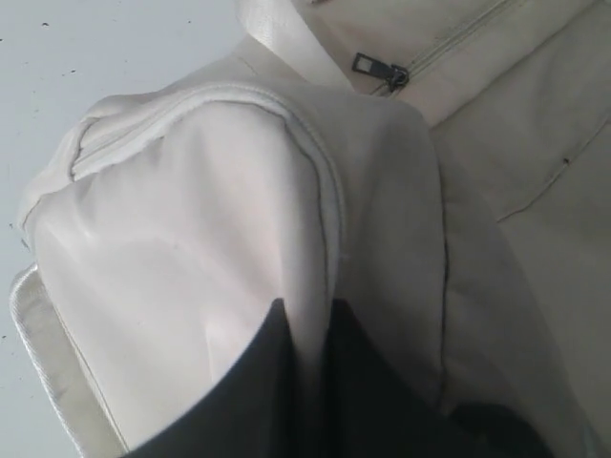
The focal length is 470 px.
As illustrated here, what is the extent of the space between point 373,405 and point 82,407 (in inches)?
9.55

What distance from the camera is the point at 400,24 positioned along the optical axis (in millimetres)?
279

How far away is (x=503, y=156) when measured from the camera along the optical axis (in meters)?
0.27

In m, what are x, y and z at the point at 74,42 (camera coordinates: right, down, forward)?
(-0.171, -0.124, 0.355)

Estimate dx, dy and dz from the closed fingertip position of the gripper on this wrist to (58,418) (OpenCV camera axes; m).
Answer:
(-0.143, 0.089, 0.153)

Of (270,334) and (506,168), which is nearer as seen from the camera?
(270,334)

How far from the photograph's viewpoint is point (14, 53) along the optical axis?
0.36 m

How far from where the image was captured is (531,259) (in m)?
0.26

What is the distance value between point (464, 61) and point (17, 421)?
33.5cm

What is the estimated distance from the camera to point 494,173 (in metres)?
0.27

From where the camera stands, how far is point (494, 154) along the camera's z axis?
274 mm

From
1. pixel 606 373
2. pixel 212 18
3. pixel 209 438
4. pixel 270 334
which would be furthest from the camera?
pixel 212 18

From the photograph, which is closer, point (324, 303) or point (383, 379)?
point (383, 379)

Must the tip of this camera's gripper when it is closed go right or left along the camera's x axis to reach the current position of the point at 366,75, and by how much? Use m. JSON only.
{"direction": "right", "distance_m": 0.035}

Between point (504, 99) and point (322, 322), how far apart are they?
0.755 feet

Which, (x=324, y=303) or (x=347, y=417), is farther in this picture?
(x=324, y=303)

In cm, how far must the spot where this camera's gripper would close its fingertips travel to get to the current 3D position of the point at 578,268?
20.0

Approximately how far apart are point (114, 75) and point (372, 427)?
1.106 ft

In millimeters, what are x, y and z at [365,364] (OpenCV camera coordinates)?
(11, 28, 85)

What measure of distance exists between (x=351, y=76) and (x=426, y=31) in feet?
0.17

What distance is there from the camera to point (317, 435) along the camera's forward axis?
96 mm

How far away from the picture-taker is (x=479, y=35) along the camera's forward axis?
10.80 inches

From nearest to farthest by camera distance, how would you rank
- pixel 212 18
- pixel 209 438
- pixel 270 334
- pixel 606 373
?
pixel 209 438
pixel 270 334
pixel 606 373
pixel 212 18

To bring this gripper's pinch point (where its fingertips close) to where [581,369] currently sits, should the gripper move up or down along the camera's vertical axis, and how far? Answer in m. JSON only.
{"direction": "down", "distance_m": 0.051}

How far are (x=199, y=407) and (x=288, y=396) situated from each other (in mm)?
18

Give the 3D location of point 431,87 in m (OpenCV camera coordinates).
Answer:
(0.074, -0.070, 0.273)

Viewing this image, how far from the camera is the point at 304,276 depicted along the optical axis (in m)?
0.10
